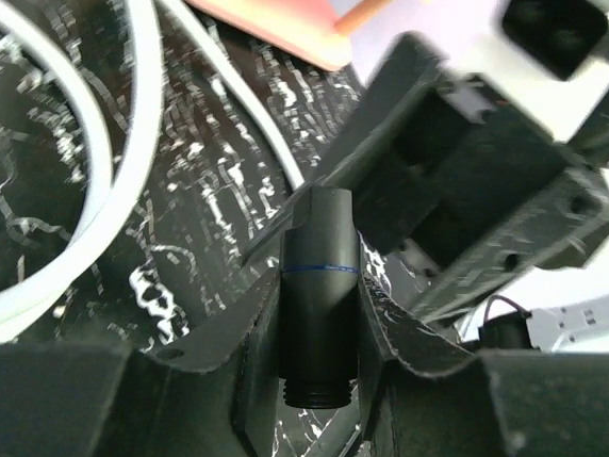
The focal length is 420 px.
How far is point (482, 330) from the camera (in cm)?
53.4
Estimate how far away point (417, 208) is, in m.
0.21
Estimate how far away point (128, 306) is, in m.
0.29
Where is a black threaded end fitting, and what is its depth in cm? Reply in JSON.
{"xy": [313, 396], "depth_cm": 11.4}
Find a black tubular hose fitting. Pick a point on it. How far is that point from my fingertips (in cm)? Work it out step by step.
Where the fingertips would meet: pixel (317, 279), depth ≈ 14.9 cm
Black tubular hose fitting: pixel (319, 248), depth ≈ 12.2 cm
Ahead = object depth - fingertip depth = 12.2 - 14.9 = -2.7 cm
Right of the fingertips ≈ 0.1 cm
Down from the fingertips ≈ -1.2 cm
Total distance = √(ahead² + right² + down²) = √((-2.7)² + 0.1² + (-1.2)²) = 3.0 cm
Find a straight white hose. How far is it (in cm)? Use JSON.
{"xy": [36, 290], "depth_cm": 20.1}
